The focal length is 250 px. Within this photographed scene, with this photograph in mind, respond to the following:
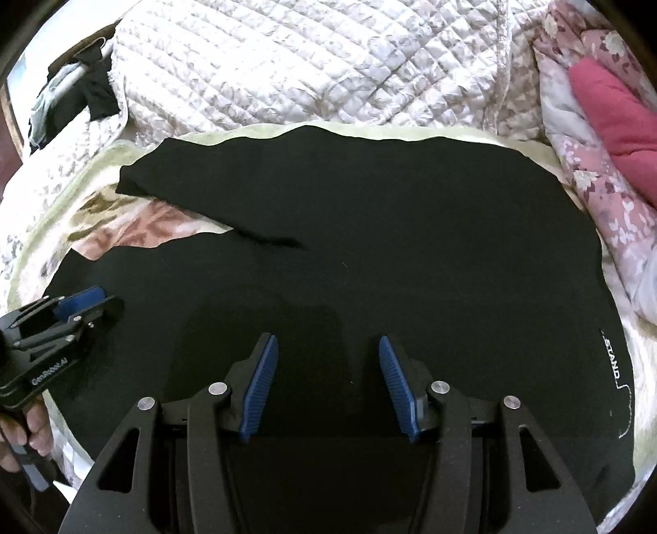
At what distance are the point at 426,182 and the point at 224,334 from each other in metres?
0.19

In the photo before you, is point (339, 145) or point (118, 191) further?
point (118, 191)

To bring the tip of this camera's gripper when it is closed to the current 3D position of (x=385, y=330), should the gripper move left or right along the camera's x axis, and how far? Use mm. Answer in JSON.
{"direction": "right", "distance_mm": 30}

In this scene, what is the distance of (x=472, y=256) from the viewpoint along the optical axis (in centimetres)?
14.3

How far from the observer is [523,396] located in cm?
9.3

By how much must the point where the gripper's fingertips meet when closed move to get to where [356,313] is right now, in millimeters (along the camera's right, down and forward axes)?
(15, -16, 6)

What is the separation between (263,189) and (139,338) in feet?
0.52

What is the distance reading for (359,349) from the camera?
0.408 ft

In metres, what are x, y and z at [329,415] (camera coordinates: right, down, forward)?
(0.001, 0.067, 0.108)

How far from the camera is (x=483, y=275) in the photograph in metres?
0.14

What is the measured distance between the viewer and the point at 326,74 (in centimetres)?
29.7

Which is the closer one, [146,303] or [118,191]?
[146,303]

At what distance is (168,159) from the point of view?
0.28 m

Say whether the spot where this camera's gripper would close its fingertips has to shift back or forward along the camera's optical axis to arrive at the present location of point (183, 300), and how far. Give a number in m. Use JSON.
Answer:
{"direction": "forward", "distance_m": 0.025}

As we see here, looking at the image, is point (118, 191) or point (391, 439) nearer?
point (391, 439)

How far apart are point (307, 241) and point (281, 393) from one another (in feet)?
0.32

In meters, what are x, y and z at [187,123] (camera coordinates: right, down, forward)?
(-0.277, -0.302, 0.379)

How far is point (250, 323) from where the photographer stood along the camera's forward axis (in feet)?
0.46

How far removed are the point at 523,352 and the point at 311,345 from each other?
12.2 centimetres

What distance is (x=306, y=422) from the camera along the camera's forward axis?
0.11 m

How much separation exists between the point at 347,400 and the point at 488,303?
0.10 metres

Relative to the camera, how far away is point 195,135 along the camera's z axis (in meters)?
0.36

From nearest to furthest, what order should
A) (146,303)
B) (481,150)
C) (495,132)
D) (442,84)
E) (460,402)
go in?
(460,402)
(146,303)
(481,150)
(442,84)
(495,132)

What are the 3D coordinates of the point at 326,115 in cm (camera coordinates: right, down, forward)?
(-0.1, -26.1, 35.3)

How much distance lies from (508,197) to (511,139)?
26.1cm

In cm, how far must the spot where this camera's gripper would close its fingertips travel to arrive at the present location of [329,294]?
3.0

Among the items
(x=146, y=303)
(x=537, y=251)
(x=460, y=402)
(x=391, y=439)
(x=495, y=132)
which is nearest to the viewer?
(x=460, y=402)
